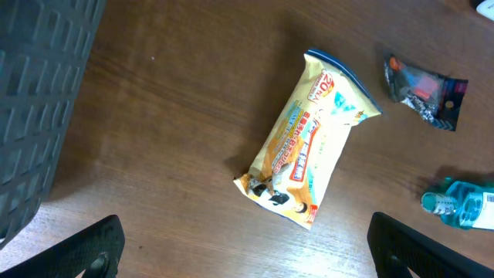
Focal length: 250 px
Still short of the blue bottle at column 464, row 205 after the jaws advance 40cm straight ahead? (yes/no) No.
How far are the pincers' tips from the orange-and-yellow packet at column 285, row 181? 20.7cm.
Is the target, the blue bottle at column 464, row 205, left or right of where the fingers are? Right.
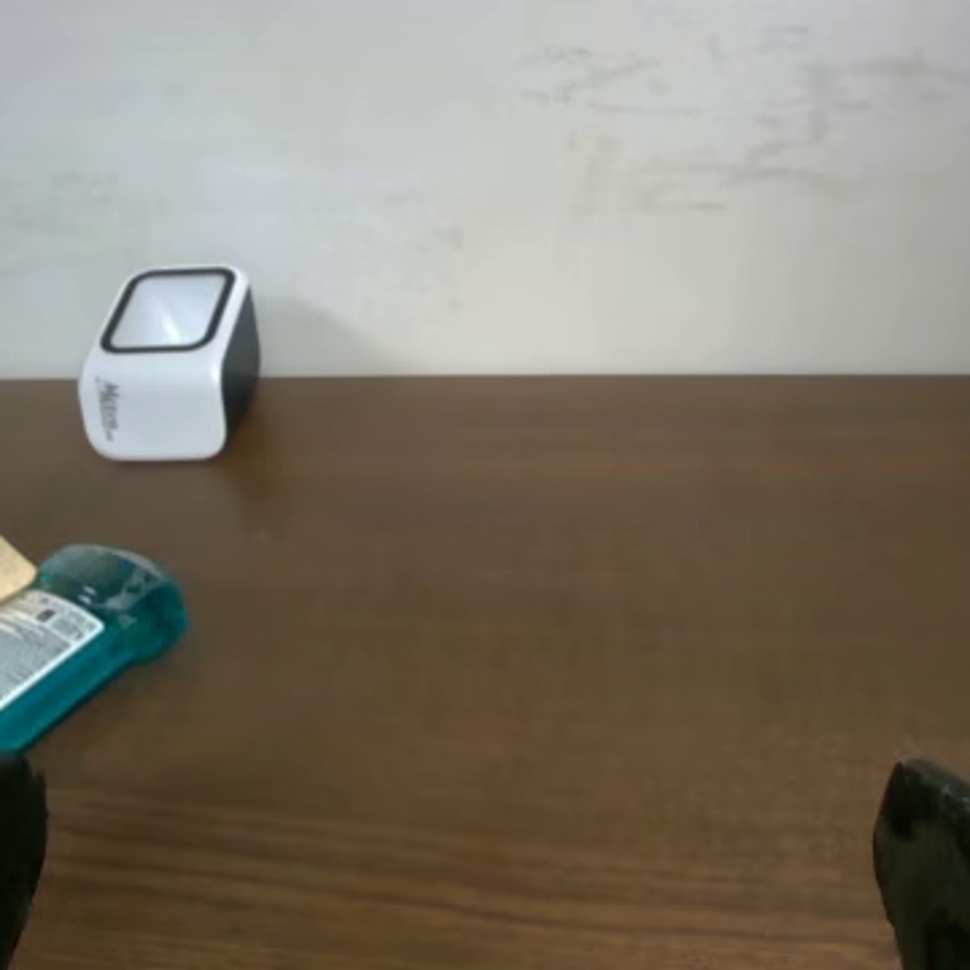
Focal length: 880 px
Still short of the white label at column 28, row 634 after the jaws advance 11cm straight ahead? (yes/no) Yes.
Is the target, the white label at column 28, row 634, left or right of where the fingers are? Left.
